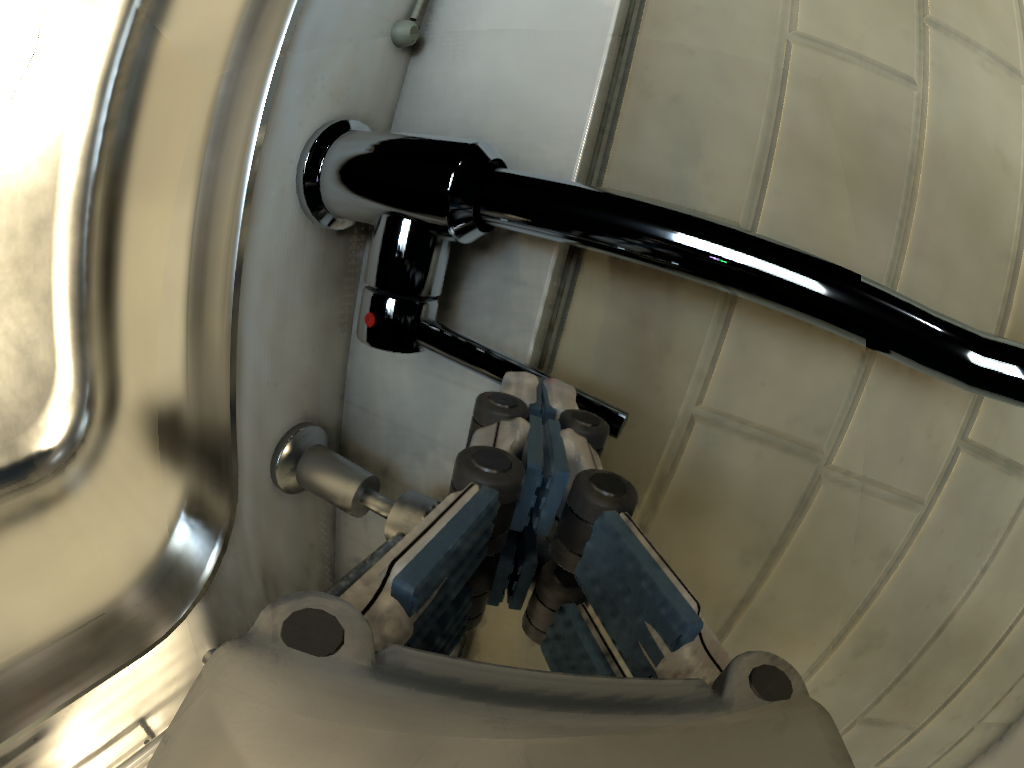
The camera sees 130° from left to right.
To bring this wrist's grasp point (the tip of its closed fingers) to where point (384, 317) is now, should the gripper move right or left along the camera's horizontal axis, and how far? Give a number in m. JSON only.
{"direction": "left", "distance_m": 0.055}

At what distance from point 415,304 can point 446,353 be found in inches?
0.93

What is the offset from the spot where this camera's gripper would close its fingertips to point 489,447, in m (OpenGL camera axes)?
(-0.009, 0.011, 0.049)

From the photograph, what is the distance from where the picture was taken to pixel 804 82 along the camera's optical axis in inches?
5.66

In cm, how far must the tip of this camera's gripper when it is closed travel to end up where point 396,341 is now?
7.3

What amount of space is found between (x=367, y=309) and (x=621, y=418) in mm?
108

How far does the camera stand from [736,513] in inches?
7.92

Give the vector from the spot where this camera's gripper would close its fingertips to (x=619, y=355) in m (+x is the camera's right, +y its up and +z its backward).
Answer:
(0.046, 0.038, -0.061)

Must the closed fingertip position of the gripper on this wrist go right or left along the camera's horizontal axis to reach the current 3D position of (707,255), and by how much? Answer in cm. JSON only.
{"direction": "right", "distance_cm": 5.8}

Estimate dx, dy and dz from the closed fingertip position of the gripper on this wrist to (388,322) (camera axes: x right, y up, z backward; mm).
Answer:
(-53, 49, -27)

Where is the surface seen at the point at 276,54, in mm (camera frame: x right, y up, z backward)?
(-91, 127, -125)

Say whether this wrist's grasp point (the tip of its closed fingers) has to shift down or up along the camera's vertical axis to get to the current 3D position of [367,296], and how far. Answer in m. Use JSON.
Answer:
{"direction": "up", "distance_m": 0.060}

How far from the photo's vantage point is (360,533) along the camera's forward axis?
275mm

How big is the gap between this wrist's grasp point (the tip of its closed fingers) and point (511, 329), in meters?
0.076

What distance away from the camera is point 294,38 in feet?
0.418

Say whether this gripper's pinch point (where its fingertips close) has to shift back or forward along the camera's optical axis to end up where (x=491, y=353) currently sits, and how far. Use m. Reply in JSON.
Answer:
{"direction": "forward", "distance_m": 0.022}

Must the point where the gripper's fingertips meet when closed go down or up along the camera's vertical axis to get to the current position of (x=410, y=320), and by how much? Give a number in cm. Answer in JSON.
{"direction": "up", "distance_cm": 5.0}

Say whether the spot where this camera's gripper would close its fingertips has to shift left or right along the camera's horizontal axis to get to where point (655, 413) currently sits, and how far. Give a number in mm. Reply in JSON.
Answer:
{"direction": "right", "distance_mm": 64}

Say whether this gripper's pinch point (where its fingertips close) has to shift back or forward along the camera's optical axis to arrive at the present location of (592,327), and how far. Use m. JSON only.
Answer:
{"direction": "forward", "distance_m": 0.063}
